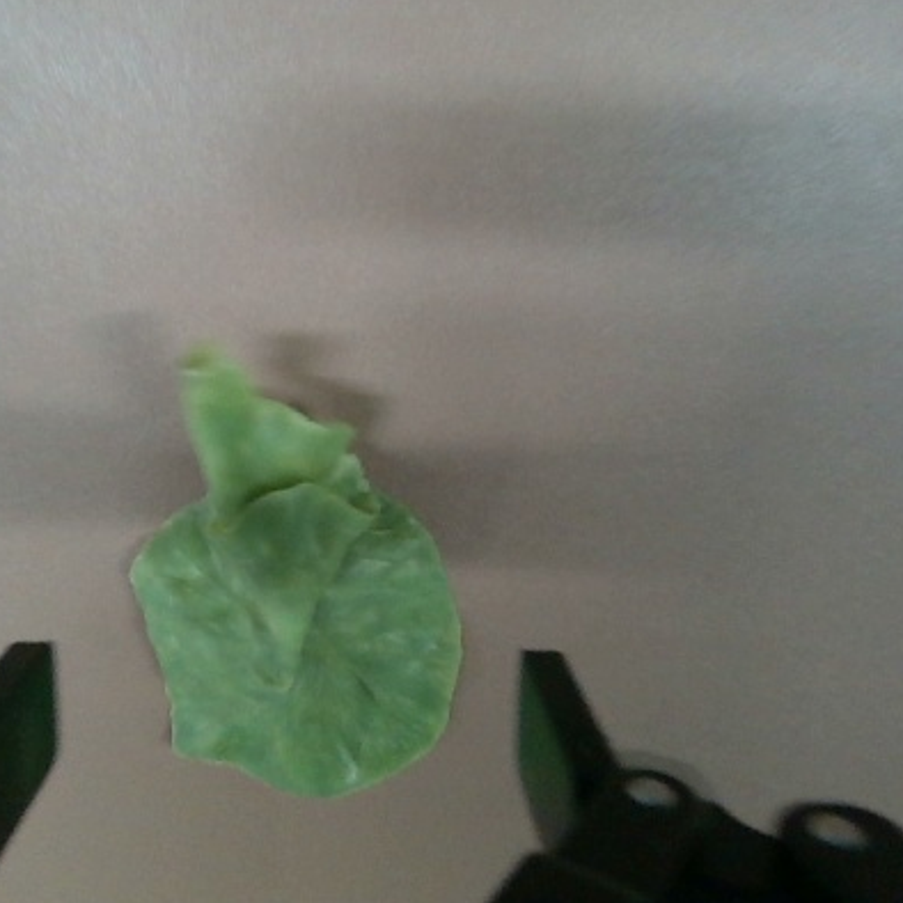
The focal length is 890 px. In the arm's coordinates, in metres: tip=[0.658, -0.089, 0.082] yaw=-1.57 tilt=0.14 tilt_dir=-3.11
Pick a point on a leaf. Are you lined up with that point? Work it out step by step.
Leaf: pixel (292, 624)
Spot straight below the gripper: (303, 544)
Offset right in the image ≈ -0.004 m
Offset up in the image ≈ -0.027 m
Image right, in the arm's axes = (cos(yaw), sin(yaw)) = (cos(-1.57), sin(-1.57)) = (0.001, -1.000)
Image up, in the arm's axes = (-sin(yaw), cos(yaw)) = (1.000, 0.001)
Move = offset right × image right + offset up × image up = -0.004 × (0.001, -1.000) + (-0.027) × (1.000, 0.001) = (-0.027, 0.004) m
New position = tip + move = (0.658, -0.089) + (-0.027, 0.004) = (0.631, -0.085) m
Length of the move = √((-0.027)² + 0.004²) = 0.027 m
Lined up (within 0.02 m)? 0.027 ≥ 0.02, so no
